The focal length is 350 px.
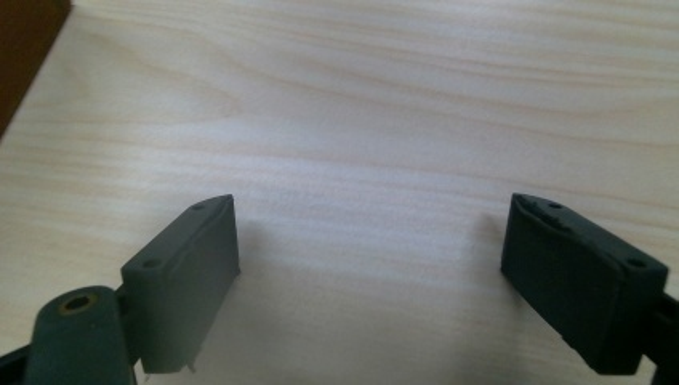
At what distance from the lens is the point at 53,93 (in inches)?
5.80

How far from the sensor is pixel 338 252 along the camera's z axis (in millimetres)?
126

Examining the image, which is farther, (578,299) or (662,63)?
(662,63)

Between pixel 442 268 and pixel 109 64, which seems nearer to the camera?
pixel 442 268

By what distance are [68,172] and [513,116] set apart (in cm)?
17.8

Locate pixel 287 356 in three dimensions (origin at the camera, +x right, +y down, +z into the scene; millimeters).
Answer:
(-17, 56, 118)

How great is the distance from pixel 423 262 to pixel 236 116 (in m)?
0.092

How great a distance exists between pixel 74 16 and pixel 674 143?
0.256m

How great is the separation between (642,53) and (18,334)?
26.3cm

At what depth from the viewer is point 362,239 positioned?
0.126 m

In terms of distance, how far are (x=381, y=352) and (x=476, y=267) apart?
0.140 feet

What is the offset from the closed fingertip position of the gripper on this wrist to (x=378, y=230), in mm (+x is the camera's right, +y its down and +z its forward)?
(6, 7, 15)

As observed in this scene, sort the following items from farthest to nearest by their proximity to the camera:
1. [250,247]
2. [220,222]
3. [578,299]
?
[250,247] → [220,222] → [578,299]

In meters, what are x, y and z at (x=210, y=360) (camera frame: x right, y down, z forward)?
(-0.044, 0.057, 0.118)

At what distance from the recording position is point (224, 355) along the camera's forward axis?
11.8 cm

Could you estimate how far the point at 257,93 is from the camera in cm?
14.3

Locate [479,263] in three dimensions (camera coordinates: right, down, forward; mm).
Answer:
(47, 24, 116)

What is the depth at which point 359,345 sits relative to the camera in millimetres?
118

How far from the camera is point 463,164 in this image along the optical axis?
0.434ft

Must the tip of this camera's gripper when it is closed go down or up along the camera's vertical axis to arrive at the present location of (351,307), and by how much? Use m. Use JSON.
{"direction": "down", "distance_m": 0.033}

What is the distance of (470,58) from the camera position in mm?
144

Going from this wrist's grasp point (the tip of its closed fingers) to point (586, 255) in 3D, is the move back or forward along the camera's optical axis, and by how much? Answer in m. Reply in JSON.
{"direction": "back", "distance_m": 0.047}

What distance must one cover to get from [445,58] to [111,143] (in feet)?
0.464

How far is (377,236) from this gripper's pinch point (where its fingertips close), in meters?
0.018

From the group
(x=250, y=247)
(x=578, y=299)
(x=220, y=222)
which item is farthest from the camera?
(x=250, y=247)

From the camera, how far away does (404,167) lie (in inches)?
5.23

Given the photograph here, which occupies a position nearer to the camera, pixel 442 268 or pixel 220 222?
pixel 220 222
